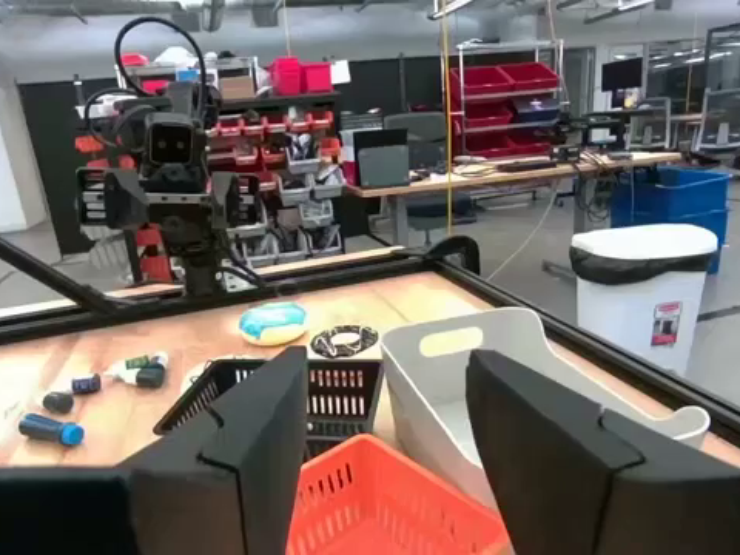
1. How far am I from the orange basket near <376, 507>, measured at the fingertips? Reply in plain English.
Distance is 220 mm.
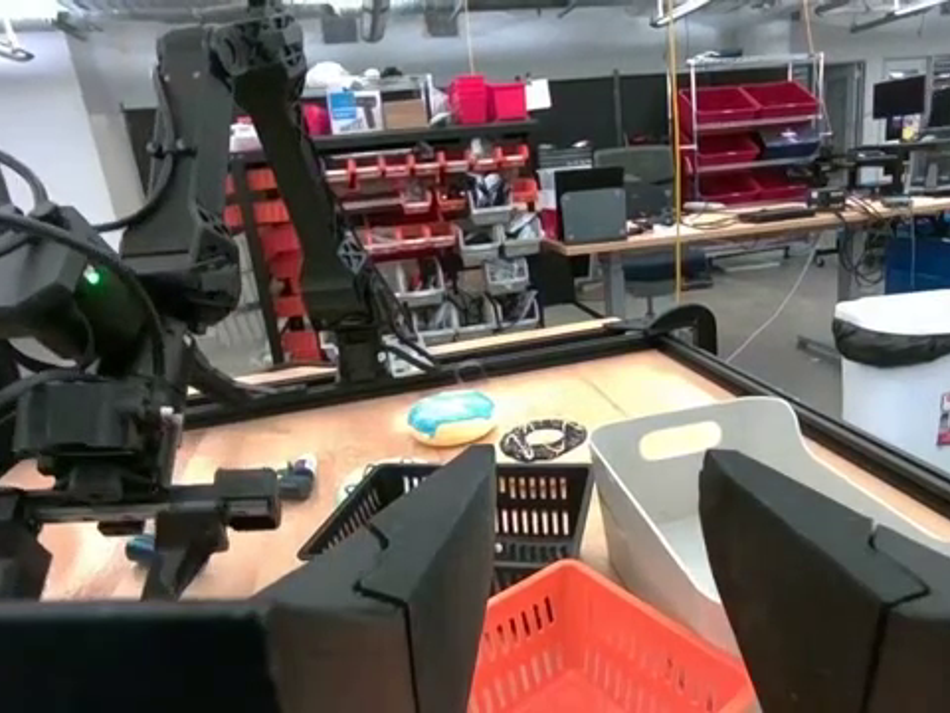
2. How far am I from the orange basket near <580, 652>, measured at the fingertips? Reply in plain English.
Distance is 221 mm.
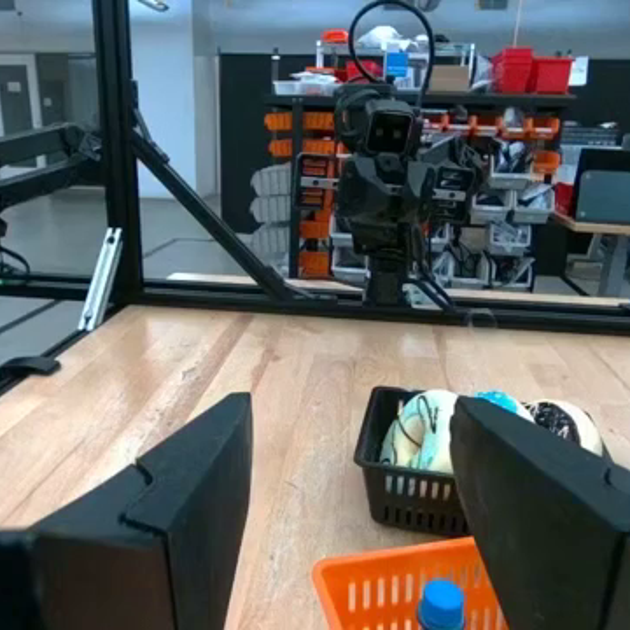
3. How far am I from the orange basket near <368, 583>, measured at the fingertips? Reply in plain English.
Distance is 174 mm.
